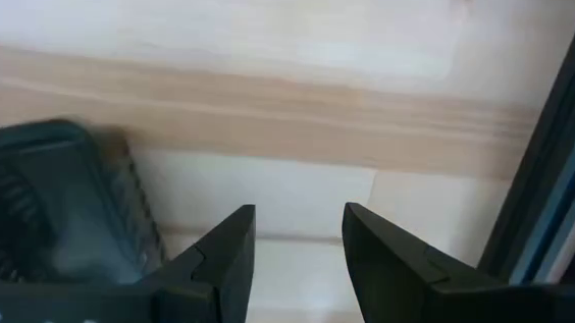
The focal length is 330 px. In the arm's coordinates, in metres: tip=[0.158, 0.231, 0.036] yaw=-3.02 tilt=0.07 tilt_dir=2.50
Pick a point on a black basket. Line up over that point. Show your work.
Black basket: pixel (45, 220)
Spot straight below the gripper: (284, 153)
Gap right in the picture ≈ -0.110 m
Gap up in the picture ≈ -0.024 m
Picture right, in the arm's axes = (cos(yaw), sin(yaw)) = (cos(-3.02), sin(-3.02)) = (-0.993, -0.121)
Picture up, in the arm's axes = (-sin(yaw), cos(yaw)) = (0.121, -0.993)
Move = gap right × picture right + gap up × picture up = -0.110 × (-0.993, -0.121) + (-0.024) × (0.121, -0.993) = (0.106, 0.037) m
Target = tip + move = (0.158, 0.231) + (0.106, 0.037) = (0.264, 0.268) m
Length of the move = √(0.106² + 0.037²) = 0.112 m
Lined up before the move (within 0.02 m)? 0.112 ≥ 0.02, so no
